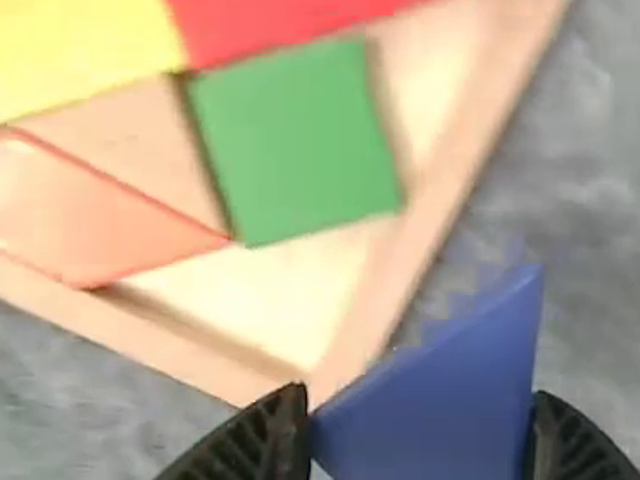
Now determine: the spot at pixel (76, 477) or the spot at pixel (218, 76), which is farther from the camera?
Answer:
spot at pixel (76, 477)
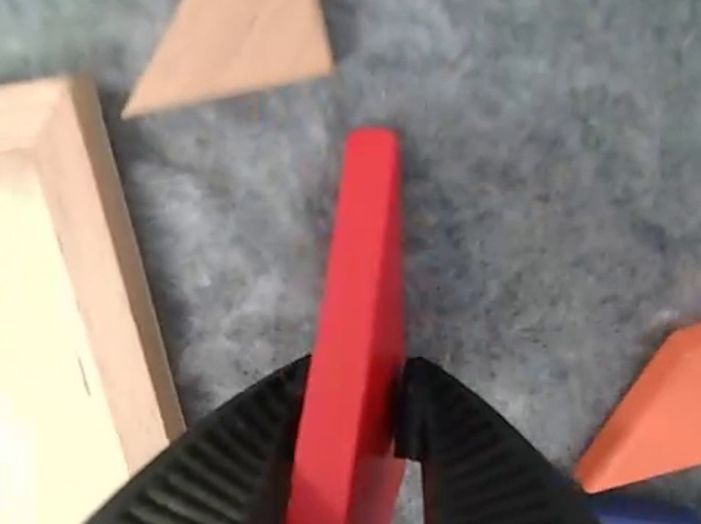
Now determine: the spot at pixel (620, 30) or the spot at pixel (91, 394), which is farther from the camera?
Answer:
spot at pixel (91, 394)
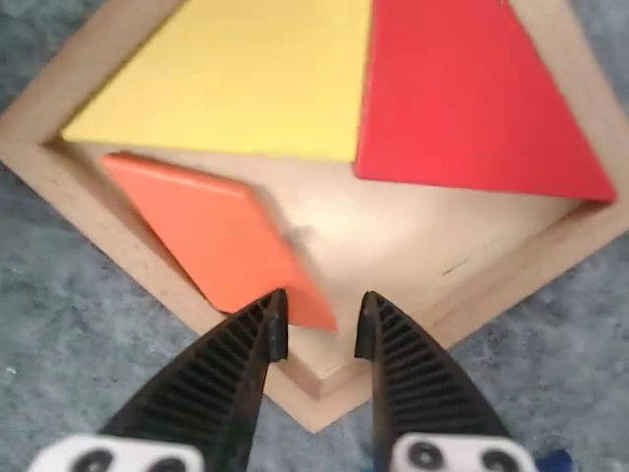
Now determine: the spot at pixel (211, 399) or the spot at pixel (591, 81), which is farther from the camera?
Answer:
spot at pixel (591, 81)
